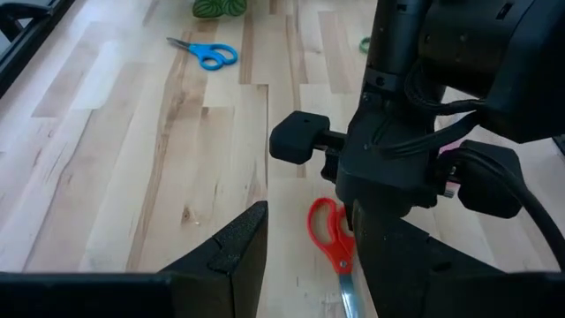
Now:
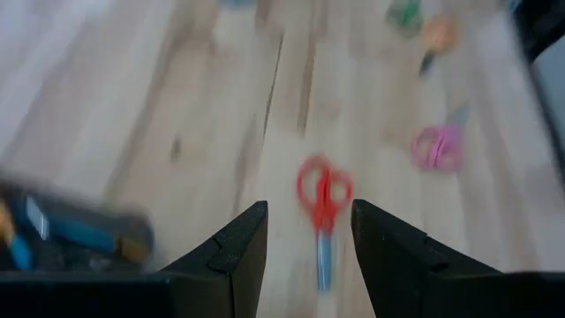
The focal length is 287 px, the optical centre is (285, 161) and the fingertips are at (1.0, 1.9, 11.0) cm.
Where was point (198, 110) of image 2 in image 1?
[201, 174]
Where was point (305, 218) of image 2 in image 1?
[324, 258]
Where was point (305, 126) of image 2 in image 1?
[304, 168]
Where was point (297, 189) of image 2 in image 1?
[308, 232]
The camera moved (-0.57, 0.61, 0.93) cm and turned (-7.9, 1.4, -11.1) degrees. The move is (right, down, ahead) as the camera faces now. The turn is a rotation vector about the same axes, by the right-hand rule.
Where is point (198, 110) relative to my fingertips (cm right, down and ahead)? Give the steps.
In image 1: (201, 174)
Lens distortion: small
With the camera's turn undone = (201, 174) rotated by (7.9, -1.4, 11.1) degrees = (196, 117)
Parallax in y = 117 - 110 = 7 px, too small to triangulate
Depth ~ 30.6 cm
Right of the camera = (x - centre x) * depth / focal length = (198 - 285) * 30.6 / 287 = -9.3 cm
Down from the camera = (y - centre y) * depth / focal length = (110 - 161) * 30.6 / 287 = -5.4 cm
From the fingertips = (right, down, depth) - fingertips = (-9.3, -5.4, 30.6) - (1.0, 1.9, 11.0) = (-10.3, -7.3, 19.6) cm
Would the fingertips close on that exact spot? no
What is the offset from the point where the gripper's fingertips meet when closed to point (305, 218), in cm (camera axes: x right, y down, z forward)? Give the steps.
In image 1: (324, 258)
Lens distortion: small
With the camera's turn undone = (324, 258) rotated by (7.9, -1.4, 11.1) degrees = (301, 220)
Parallax in x = 301 - 305 = -4 px, too small to triangulate
Depth ~ 27.0 cm
Right of the camera = (x - centre x) * depth / focal length = (305 - 285) * 27.0 / 287 = 1.9 cm
Down from the camera = (y - centre y) * depth / focal length = (218 - 161) * 27.0 / 287 = 5.4 cm
From the fingertips = (right, down, depth) - fingertips = (1.9, 5.4, 27.0) - (1.0, 1.9, 11.0) = (0.9, 3.5, 16.0) cm
Would the fingertips close on that exact spot? no
